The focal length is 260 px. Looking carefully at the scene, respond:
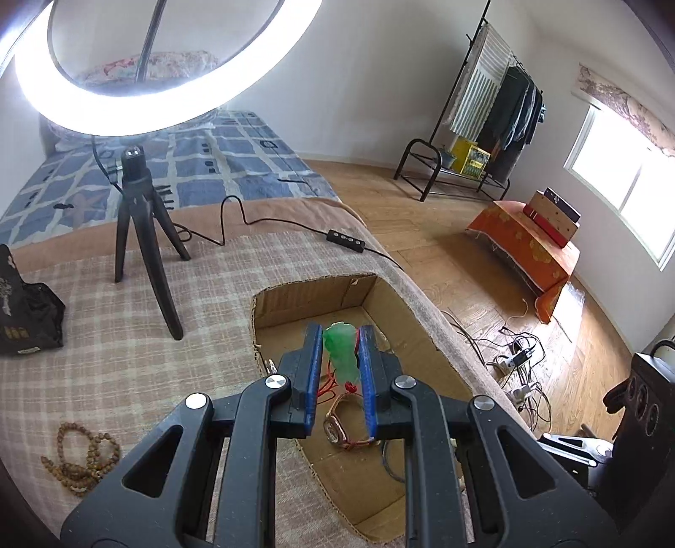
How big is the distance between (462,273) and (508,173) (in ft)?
4.956

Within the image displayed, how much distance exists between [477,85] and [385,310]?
1.877 m

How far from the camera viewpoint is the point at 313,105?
1391mm

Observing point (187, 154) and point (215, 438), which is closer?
point (215, 438)

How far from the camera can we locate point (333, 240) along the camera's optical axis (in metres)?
0.455

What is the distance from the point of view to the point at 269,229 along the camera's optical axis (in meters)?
0.433

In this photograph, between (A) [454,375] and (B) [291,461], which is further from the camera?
(A) [454,375]

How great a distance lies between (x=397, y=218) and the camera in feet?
4.512

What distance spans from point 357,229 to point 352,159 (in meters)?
1.518

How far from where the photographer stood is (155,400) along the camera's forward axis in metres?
0.182

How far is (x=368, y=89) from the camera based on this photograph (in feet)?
4.770

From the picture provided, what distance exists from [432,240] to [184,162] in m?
1.185

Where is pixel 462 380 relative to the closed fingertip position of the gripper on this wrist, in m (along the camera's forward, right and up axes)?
(0.102, 0.131, -0.085)

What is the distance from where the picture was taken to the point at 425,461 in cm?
4.6

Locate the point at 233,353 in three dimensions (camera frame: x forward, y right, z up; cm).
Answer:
(25.4, -11.3, -9.5)

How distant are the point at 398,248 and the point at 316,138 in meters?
0.971

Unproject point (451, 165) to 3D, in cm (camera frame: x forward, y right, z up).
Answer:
(175.0, 86.0, 77.2)

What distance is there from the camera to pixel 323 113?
1462 millimetres

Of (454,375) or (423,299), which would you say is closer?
(454,375)

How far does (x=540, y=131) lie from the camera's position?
1964 millimetres

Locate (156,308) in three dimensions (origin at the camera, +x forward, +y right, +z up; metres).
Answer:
(0.257, -0.221, -0.052)

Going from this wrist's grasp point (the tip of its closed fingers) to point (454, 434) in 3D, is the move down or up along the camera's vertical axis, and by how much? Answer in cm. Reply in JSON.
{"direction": "down", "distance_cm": 1.8}

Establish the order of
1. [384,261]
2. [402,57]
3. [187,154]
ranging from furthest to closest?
[402,57]
[187,154]
[384,261]

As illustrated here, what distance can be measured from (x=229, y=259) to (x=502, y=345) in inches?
40.36

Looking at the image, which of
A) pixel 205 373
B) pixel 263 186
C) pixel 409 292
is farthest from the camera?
pixel 263 186

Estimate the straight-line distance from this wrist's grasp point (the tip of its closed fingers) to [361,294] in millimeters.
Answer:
208

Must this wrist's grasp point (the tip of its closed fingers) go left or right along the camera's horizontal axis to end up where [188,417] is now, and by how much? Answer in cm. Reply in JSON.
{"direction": "left", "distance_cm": 4.3}
